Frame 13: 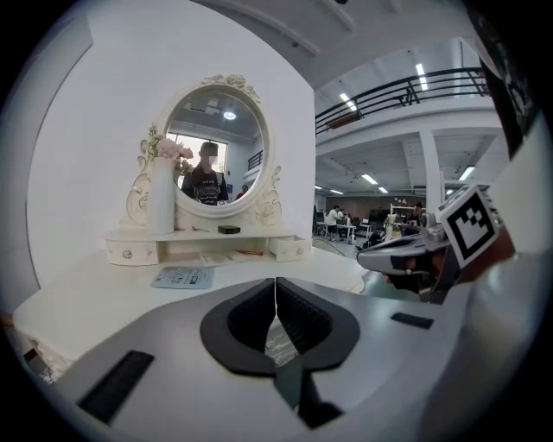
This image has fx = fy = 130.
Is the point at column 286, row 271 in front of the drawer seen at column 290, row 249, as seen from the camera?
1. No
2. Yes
2. Yes
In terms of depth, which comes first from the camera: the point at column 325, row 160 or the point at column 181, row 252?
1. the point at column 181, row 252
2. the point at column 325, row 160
1. the point at column 181, row 252
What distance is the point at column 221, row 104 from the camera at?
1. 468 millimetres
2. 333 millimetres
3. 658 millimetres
1. 468 millimetres
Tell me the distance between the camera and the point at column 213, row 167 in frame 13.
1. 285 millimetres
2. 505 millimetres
2. 505 millimetres
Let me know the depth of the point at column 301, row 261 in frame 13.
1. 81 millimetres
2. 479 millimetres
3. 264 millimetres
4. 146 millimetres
2. 479 millimetres
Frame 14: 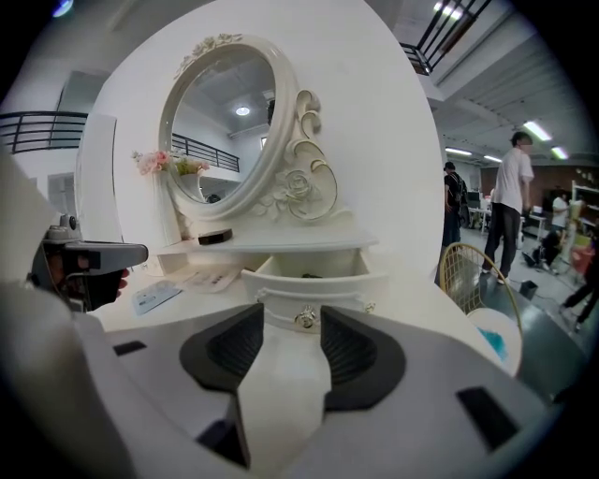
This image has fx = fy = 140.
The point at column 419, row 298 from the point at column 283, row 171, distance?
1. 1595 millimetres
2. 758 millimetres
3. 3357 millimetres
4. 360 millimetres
4. 360 millimetres
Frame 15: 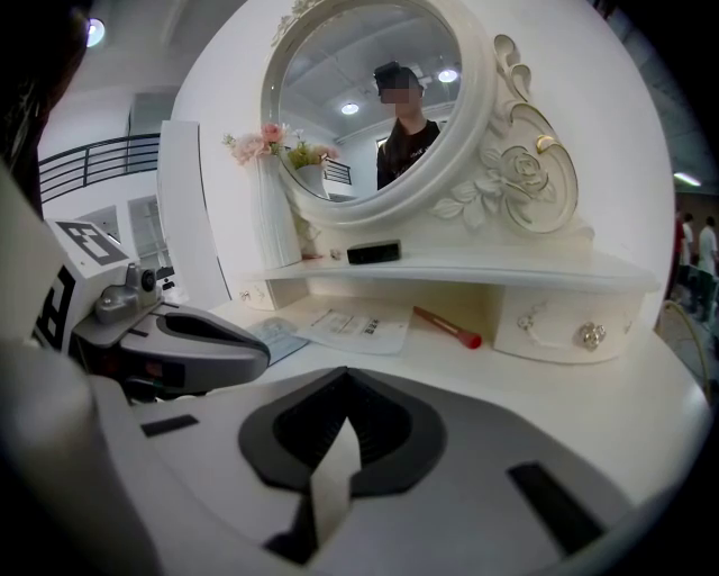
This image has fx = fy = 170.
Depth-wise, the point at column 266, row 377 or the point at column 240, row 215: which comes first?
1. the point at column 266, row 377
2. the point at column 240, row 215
1. the point at column 266, row 377
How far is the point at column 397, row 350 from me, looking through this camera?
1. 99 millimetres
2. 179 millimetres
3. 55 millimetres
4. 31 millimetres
2. 179 millimetres
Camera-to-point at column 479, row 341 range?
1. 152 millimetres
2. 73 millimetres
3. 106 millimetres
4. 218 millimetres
1. 152 millimetres
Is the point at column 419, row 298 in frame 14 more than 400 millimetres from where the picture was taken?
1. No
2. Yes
1. No
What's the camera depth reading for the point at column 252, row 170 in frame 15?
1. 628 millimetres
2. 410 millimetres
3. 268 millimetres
3. 268 millimetres
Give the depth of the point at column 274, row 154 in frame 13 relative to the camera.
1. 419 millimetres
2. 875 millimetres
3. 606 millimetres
3. 606 millimetres
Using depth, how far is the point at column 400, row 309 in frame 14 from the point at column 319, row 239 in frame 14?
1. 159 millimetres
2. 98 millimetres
1. 159 millimetres
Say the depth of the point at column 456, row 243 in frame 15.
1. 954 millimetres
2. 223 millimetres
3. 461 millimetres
2. 223 millimetres
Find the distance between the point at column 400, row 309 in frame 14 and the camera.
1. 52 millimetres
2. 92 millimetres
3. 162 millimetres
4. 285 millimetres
3. 162 millimetres
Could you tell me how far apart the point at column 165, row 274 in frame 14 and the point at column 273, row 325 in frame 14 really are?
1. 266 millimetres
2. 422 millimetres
2. 422 millimetres
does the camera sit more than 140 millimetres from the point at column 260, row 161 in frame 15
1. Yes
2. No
1. Yes
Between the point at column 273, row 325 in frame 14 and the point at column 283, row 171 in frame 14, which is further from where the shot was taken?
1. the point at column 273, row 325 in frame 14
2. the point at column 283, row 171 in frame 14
2. the point at column 283, row 171 in frame 14
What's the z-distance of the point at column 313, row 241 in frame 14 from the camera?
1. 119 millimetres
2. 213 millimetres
2. 213 millimetres
